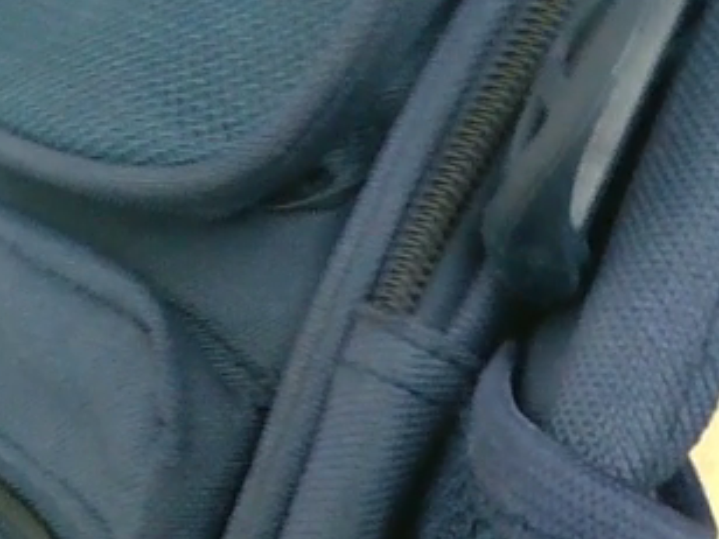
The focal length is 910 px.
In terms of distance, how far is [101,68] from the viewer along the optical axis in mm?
136

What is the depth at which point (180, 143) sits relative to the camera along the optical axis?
12.2cm

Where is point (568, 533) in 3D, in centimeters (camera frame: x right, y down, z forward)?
(1.6, 2.0, 6.6)

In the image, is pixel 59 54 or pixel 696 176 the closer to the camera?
pixel 696 176

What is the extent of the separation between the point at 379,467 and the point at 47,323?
7.4 cm

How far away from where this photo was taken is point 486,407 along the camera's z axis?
2.85 inches

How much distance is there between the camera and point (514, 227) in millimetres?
72

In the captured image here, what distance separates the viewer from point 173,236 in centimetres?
13.0

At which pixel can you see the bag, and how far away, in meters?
(185, 87), 0.124 meters

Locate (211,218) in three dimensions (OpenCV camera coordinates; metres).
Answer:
(-0.019, -0.006, 0.123)

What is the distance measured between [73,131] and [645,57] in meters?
0.089

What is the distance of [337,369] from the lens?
0.093 meters

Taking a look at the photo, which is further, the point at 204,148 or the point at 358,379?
the point at 204,148

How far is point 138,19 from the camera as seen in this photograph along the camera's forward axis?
13.7 centimetres

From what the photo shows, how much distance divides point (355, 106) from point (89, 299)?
0.052 meters

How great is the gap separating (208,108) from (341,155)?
0.066 ft

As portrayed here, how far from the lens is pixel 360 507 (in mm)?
88

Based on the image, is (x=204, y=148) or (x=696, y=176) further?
(x=204, y=148)
